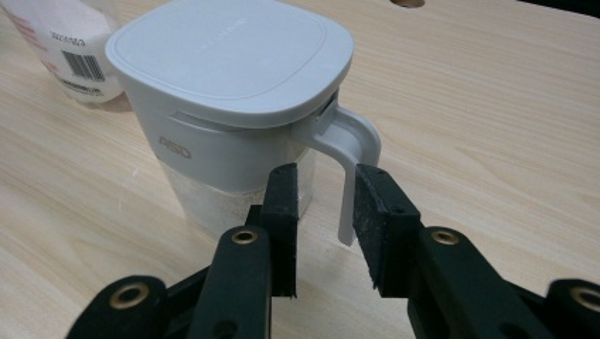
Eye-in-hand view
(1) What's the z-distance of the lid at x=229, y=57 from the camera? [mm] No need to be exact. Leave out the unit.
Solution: 117
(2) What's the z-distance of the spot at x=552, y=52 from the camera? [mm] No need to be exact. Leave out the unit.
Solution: 346
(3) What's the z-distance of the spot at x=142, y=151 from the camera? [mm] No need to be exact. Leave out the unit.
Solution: 230
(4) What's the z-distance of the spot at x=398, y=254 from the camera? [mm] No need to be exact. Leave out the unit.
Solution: 76
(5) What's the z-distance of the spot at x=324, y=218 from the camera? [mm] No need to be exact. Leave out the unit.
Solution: 201
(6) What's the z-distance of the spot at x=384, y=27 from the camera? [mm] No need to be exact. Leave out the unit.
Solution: 367
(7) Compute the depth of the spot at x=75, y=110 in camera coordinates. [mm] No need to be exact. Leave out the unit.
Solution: 256
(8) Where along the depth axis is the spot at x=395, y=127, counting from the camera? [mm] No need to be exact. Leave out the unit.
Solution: 258
